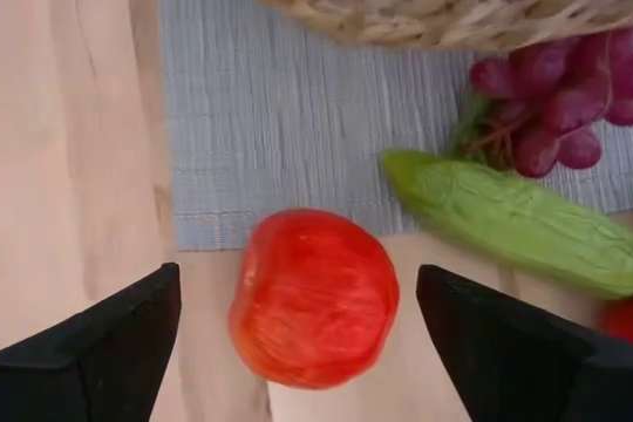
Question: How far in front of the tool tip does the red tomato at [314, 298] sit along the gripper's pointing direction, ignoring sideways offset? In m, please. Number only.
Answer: 0.020

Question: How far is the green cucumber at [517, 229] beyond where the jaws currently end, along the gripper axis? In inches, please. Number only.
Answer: 2.2

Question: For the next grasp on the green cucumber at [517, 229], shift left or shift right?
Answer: right

